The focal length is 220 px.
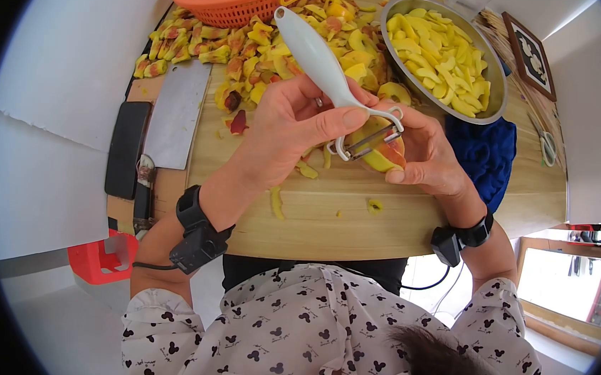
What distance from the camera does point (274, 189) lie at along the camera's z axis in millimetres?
283

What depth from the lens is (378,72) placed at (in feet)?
0.830

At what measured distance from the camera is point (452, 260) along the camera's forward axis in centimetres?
24.3

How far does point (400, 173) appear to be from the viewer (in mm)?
180

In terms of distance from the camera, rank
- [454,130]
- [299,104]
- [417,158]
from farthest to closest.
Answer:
1. [454,130]
2. [417,158]
3. [299,104]

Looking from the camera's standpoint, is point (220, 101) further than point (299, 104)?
Yes

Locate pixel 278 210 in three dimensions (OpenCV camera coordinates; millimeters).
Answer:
(-28, 30, 283)

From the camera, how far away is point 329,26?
0.222m

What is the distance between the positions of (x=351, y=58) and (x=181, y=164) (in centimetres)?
27.0

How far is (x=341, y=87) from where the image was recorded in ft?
0.487

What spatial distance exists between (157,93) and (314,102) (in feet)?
0.936

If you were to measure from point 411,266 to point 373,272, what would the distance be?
2.491 feet

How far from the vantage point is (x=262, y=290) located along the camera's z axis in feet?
1.105

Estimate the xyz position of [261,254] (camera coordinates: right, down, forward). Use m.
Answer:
(-0.052, 0.090, 0.282)

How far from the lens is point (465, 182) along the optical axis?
204 millimetres

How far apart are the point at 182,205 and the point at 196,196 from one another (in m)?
0.022

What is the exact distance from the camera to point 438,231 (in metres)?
0.252

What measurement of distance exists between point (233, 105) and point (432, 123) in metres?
0.249

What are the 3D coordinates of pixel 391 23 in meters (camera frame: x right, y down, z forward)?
(0.132, -0.243, 0.235)

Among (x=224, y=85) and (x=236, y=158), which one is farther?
(x=224, y=85)

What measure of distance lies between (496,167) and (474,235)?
125 mm

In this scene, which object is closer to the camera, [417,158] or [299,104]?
[299,104]

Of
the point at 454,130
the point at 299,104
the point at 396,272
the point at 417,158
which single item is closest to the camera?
the point at 299,104
